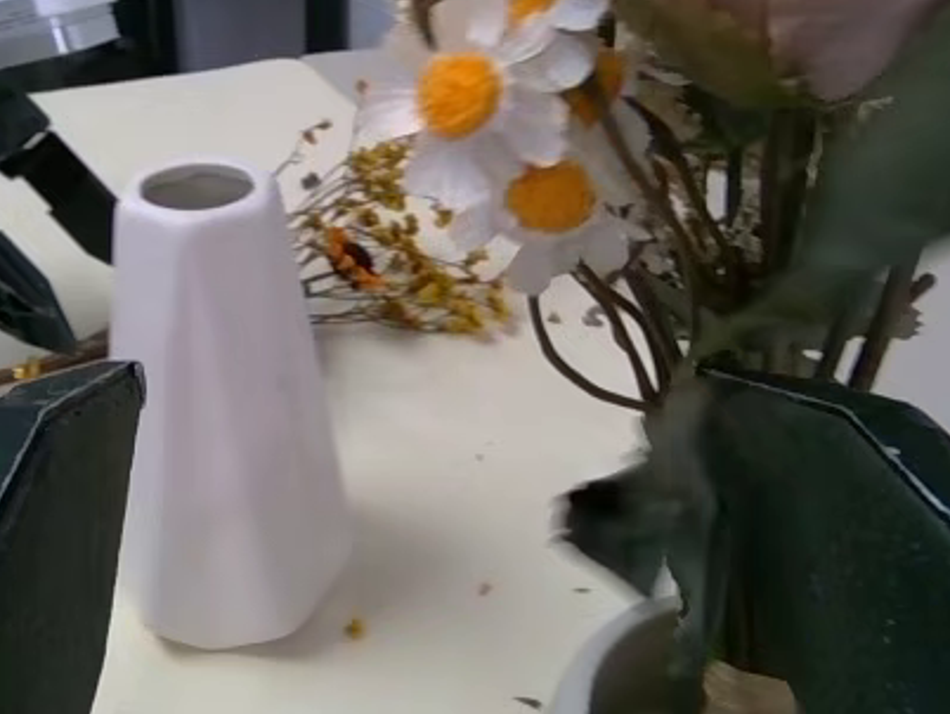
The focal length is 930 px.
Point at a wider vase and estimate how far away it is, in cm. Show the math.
Position in the image: (239, 526)
Edge pixels: (217, 162), (242, 644)
Size in pixels = √((242 - 217)² + (644 - 162)²) = 483 px
Real size ≈ 15.1 cm
Distance = focal length × real size / size in pixels = 930 × 15.1 / 483 = 29.1 cm
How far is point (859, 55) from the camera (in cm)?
8.9
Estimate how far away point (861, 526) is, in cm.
7.2
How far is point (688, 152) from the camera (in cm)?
10.8
